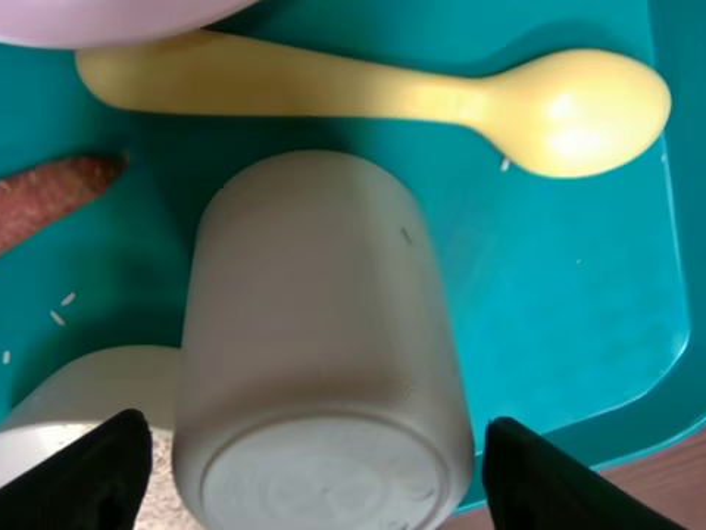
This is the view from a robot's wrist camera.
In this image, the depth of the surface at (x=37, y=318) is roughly 16.0 centimeters.
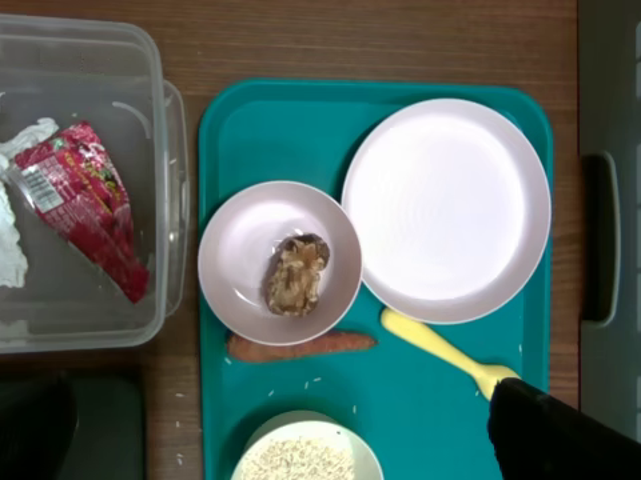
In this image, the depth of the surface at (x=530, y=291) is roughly 40.7 centimeters.
